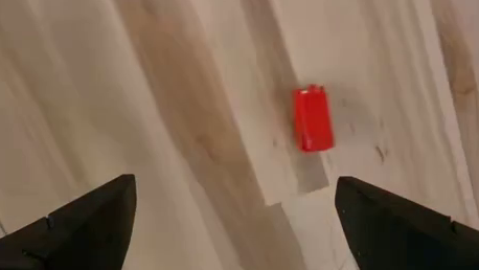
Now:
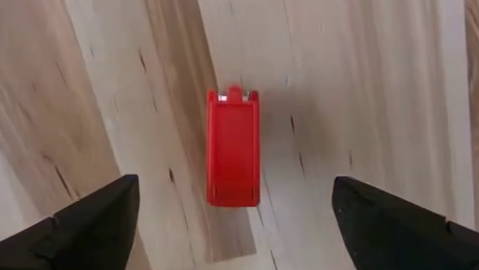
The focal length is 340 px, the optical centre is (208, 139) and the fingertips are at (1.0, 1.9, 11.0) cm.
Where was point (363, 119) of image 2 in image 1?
[386, 98]
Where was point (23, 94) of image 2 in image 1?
[186, 106]
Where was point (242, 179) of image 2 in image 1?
[321, 140]
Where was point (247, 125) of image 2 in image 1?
[322, 106]
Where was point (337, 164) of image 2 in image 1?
[373, 126]
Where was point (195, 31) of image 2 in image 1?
[283, 58]
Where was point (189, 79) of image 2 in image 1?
[281, 83]
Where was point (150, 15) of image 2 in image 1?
[257, 52]
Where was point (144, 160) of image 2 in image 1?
[258, 135]
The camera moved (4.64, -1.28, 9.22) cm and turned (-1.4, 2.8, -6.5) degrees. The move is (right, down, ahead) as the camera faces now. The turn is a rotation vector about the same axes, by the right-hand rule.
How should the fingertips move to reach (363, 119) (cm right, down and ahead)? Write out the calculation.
Same point in image 1: (386, 98)
Lens distortion: small
Without the rotation = (386, 98) rotated by (1.4, -2.8, 6.5) degrees = (370, 110)
Disparity in y = 110 − 119 = -9 px, too small to triangulate
Estimated depth ≈ 12.6 cm
Right of the camera = (x − centre x) × depth ÷ focal length = (363 − 208) × 12.6 ÷ 340 = 5.7 cm
Down from the camera = (y − centre y) × depth ÷ focal length = (119 − 139) × 12.6 ÷ 340 = -0.7 cm
Offset = (right, down, depth) − fingertips = (5.7, -0.7, 12.6) − (1.0, 1.9, 11.0) = (4.7, -2.6, 1.6) cm
Between the fingers? no
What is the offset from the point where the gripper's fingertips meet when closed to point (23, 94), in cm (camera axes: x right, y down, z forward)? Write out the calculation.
Same point in image 1: (186, 106)
Lens distortion: small
Without the rotation = (186, 106) rotated by (1.4, -2.8, 6.5) degrees = (174, 94)
Disparity in x = 174 − 23 = 151 px
Pixels from centre = 174 − 208 = -34 px
Depth = (focal length × move right − pixels from centre × move ahead) ÷ disparity = (340 × 4.64 − (-34) × 9.22) ÷ 151 = (1577.6 − (-313.48)) ÷ 151 = 1891.08 ÷ 151 = 12.5 cm
Right of the camera = (x − centre x) × depth ÷ focal length = (23 − 208) × 12.5 ÷ 340 = -6.8 cm
Down from the camera = (y − centre y) × depth ÷ focal length = (94 − 139) × 12.5 ÷ 340 = -1.7 cm
Offset = (right, down, depth) − fingertips = (-6.8, -1.7, 12.5) − (1.0, 1.9, 11.0) = (-7.8, -3.6, 1.5) cm
Between the fingers? no
